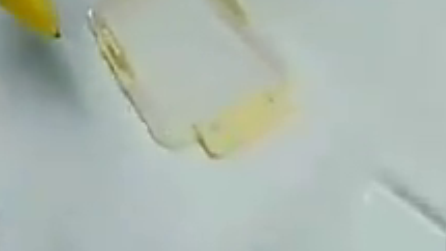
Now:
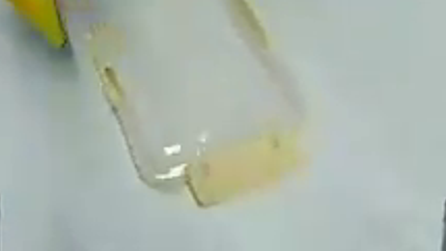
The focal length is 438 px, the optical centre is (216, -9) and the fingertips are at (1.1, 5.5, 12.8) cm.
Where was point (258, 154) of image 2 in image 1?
[256, 109]
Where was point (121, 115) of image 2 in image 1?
[132, 95]
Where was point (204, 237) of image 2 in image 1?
[218, 180]
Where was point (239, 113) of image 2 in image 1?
[234, 81]
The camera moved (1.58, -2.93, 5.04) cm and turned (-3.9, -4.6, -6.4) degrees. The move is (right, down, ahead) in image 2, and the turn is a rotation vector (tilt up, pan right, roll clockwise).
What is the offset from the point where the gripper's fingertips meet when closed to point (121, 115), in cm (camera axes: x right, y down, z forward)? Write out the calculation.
Same point in image 1: (132, 95)
Lens distortion: small
With the camera's turn undone = (132, 95) rotated by (3.9, 4.6, 6.4) degrees = (160, 55)
Parallax in y = 55 - 115 = -60 px
Pixels from centre = 55 - (-9) = 64 px
Depth = (focal length * move down - pixels from centre * move ahead) / parallax = (438 * (-2.93) - 64 * 5.04) / (-60) = (-1283.34 - 322.56) / (-60) = -1605.9 / (-60) = 26.8 cm
Right of the camera ~ -6.1 cm
Down from the camera ~ 7.9 cm
From the fingertips = (right, down, depth) - fingertips = (-6.1, 7.9, 26.8) - (1.1, 5.5, 12.8) = (-7.2, 2.4, 14.0) cm
Would closing now pinch that exact spot? no
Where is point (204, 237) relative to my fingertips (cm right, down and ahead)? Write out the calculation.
Same point in image 1: (218, 180)
Lens distortion: too large to triangulate
Depth by eye ~ 19.7 cm
Right of the camera ~ -0.6 cm
Down from the camera ~ 12.5 cm
From the fingertips = (right, down, depth) - fingertips = (-0.6, 12.5, 19.7) - (1.1, 5.5, 12.8) = (-1.7, 7.0, 6.9) cm
Would closing now pinch that exact spot? no
